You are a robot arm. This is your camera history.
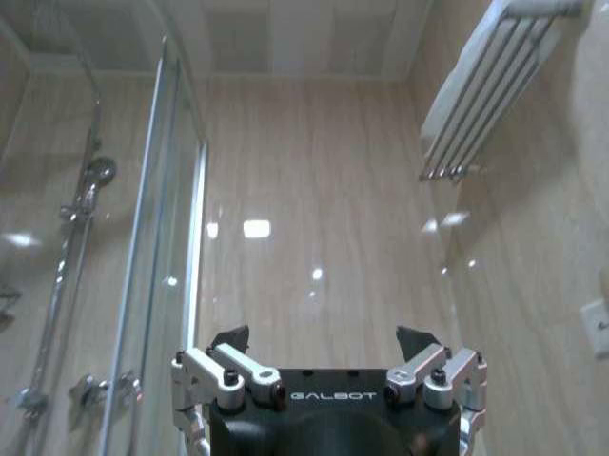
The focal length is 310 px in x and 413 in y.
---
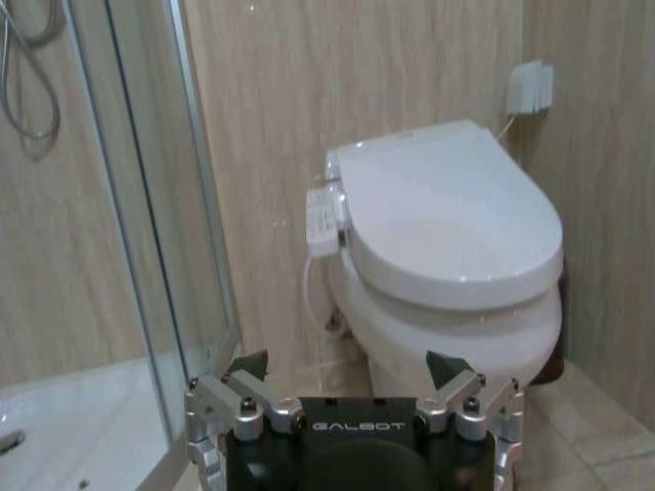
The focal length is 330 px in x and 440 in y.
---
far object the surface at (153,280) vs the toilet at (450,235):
surface at (153,280)
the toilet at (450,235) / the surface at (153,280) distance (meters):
0.64
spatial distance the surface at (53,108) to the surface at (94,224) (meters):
0.29
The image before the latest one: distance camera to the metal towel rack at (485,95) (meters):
0.93
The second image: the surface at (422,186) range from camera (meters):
0.70
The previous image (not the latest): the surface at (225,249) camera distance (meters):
1.35
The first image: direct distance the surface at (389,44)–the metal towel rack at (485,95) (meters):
0.79
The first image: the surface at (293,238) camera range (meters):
1.40
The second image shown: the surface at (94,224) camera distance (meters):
1.11
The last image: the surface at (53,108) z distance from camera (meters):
1.05
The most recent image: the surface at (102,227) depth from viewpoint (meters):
1.12
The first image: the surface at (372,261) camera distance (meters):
1.41
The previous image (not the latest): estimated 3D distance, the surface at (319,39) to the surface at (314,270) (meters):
0.87
